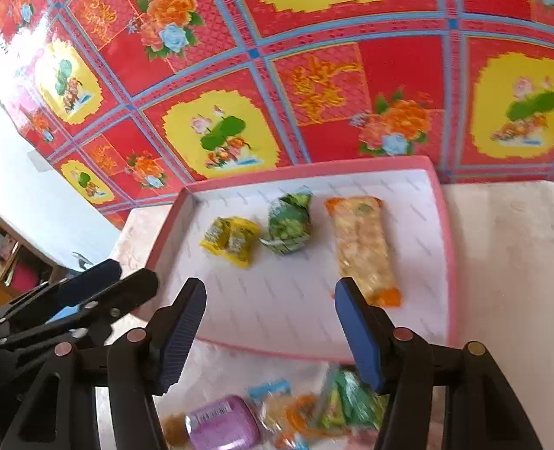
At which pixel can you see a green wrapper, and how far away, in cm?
(347,401), 13.1 cm

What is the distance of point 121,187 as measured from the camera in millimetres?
356

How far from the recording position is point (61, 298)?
134 millimetres

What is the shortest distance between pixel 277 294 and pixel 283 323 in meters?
0.03

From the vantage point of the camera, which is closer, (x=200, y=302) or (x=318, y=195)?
(x=200, y=302)

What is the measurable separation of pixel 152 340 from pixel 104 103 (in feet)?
0.89

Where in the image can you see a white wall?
(3, 148)

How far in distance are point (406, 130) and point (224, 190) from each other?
0.681 ft

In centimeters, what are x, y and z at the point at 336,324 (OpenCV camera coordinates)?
(4.6, 7.6, 19.0)

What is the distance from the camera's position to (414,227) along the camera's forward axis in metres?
0.21

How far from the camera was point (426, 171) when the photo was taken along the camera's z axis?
21.3 centimetres

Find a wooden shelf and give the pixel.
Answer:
(8, 252)

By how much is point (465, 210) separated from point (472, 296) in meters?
0.08

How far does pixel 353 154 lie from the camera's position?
233 mm

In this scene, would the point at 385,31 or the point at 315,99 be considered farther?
the point at 315,99

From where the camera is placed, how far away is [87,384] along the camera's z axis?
5.7 cm

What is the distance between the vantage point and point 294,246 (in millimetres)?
224

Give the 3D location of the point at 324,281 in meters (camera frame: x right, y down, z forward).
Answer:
(0.039, 0.046, 0.214)

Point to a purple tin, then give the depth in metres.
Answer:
(224,427), 0.151 metres

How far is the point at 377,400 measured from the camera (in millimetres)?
116

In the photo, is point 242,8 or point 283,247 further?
point 283,247
